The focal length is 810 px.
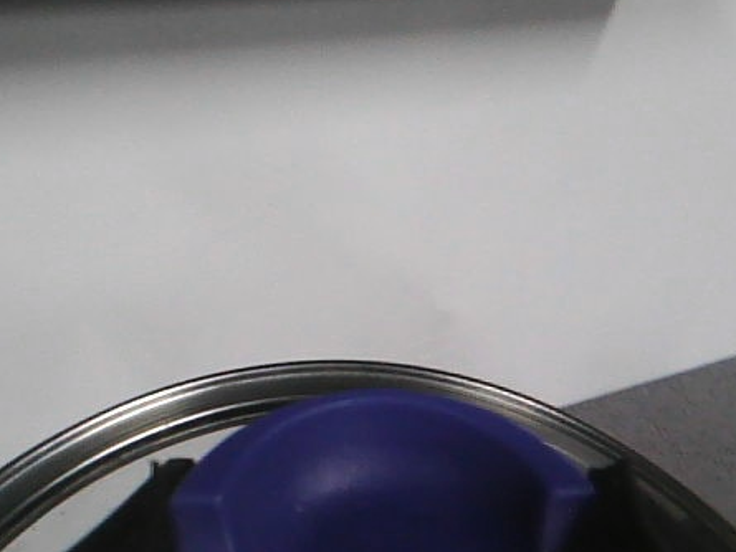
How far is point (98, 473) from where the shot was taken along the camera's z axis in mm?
162

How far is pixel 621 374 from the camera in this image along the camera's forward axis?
22.20 inches

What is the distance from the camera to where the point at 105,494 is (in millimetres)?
97

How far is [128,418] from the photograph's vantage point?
0.17m

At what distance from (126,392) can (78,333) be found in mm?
43

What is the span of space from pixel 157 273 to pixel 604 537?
0.31 metres

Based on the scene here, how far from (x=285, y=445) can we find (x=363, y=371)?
0.275 ft

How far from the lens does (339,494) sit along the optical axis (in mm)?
113

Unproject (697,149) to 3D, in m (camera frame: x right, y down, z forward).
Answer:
(0.200, -0.077, 0.492)

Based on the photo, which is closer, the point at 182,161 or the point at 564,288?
the point at 182,161

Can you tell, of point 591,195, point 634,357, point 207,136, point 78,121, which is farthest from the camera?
point 634,357

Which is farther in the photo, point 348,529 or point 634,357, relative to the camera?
point 634,357

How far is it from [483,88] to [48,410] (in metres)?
0.26

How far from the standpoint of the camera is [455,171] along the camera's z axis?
426 mm

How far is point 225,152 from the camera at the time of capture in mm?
370

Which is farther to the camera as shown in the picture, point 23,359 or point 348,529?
point 23,359

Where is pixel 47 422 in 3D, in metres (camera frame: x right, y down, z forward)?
(-0.153, 0.070, 0.397)

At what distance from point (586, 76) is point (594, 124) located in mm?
30

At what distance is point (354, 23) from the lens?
367mm

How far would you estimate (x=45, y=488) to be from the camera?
15.7cm

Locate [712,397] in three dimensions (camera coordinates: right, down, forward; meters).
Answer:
(0.237, 0.084, 0.556)

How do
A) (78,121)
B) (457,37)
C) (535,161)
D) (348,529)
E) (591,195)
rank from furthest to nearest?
(591,195)
(535,161)
(457,37)
(78,121)
(348,529)

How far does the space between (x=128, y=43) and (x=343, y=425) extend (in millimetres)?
261
